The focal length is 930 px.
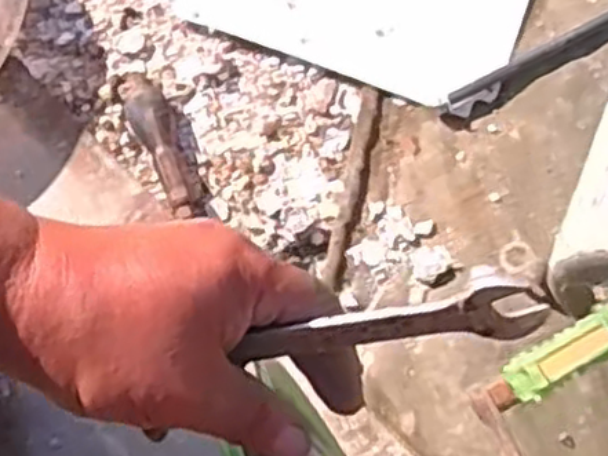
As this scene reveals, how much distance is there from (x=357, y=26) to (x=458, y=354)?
0.918ft

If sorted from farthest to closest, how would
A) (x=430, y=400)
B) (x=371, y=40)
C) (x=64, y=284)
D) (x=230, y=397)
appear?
(x=371, y=40) → (x=430, y=400) → (x=230, y=397) → (x=64, y=284)

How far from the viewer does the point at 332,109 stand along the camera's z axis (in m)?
0.750

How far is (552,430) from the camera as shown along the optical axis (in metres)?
0.669

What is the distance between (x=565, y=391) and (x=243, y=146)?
12.01 inches

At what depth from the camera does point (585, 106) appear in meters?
0.737

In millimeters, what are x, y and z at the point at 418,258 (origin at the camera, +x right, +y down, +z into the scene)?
(87, 23, 714)

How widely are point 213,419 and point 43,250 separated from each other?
0.084 meters

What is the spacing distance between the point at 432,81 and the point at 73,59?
29.6cm

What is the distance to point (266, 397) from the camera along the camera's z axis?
0.343 metres

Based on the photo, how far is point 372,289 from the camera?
713mm

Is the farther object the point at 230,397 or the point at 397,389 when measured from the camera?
the point at 397,389

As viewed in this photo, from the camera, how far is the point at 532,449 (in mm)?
665

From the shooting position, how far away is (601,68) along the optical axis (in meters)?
0.745

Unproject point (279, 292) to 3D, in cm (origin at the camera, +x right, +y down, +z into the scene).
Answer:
(-0.9, 2.3, 33.6)

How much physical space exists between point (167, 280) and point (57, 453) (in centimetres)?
41.9

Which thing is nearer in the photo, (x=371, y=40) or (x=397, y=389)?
(x=397, y=389)

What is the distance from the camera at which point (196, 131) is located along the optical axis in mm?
744

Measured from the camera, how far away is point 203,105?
75.2cm

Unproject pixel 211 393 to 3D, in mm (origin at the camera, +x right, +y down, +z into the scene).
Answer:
(-32, 57, 325)

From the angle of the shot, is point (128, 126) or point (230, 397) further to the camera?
point (128, 126)

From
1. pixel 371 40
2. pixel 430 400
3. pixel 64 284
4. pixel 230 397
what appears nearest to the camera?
pixel 64 284

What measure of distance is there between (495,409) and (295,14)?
376mm
